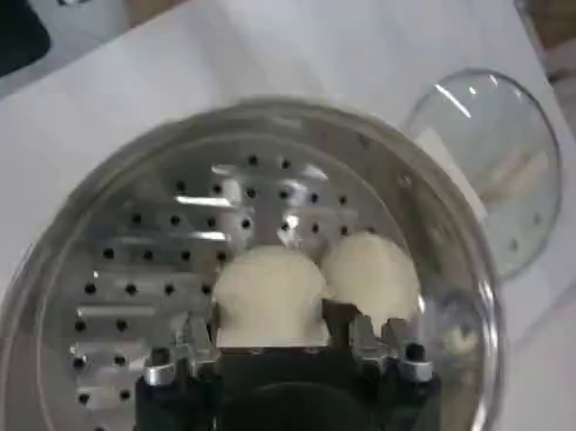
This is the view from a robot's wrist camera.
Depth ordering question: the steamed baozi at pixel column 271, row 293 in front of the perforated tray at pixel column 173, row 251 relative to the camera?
Yes
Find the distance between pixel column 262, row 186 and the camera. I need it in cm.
27.1 cm
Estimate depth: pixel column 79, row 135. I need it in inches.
14.2 in
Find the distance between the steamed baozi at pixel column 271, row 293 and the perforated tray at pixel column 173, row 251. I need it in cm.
8.3 cm
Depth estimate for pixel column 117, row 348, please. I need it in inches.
9.2 in
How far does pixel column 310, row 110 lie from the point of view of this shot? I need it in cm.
20.2 cm
